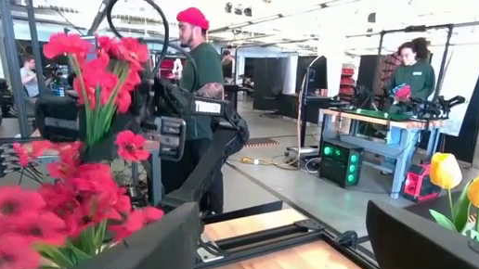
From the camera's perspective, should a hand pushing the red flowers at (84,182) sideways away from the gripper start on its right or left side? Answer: Right.
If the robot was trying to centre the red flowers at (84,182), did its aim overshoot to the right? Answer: Yes.
